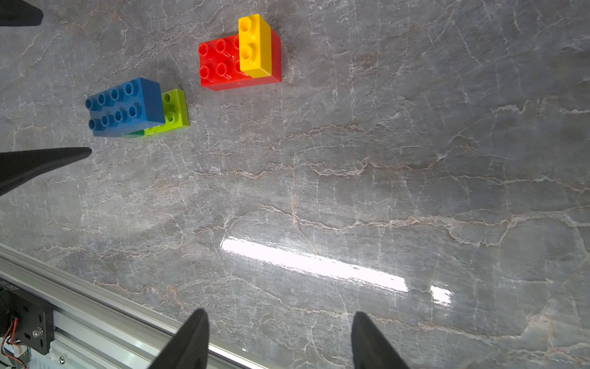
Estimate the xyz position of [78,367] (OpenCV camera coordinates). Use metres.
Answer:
(-0.290, 0.228, 0.314)

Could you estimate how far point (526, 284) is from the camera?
0.165 m

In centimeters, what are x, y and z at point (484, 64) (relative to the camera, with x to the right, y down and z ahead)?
(11.4, -6.7, 16.0)

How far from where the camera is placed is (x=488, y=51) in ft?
0.523

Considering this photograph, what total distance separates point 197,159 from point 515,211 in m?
0.237

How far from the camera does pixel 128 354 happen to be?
285mm

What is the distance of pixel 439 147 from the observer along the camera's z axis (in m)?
0.172

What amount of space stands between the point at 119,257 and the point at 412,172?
31.1 centimetres

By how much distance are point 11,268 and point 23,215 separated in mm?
94

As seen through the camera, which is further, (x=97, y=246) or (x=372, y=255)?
(x=97, y=246)

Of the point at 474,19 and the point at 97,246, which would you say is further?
the point at 97,246

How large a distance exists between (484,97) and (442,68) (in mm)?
30

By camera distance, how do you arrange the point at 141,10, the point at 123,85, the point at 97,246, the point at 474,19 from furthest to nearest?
the point at 97,246, the point at 141,10, the point at 123,85, the point at 474,19

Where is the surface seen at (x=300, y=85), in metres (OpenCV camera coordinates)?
(0.004, -0.072, 0.195)

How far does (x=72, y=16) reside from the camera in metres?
0.263

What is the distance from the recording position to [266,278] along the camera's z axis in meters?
0.219

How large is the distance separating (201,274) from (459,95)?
0.817 feet

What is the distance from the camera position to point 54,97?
0.285 metres

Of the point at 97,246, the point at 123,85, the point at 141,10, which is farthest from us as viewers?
the point at 97,246

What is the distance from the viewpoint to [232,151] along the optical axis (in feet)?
0.714

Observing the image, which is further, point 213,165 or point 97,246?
point 97,246

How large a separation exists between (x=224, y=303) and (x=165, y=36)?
0.243 metres

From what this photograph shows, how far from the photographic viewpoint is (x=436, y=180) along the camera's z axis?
0.571 ft
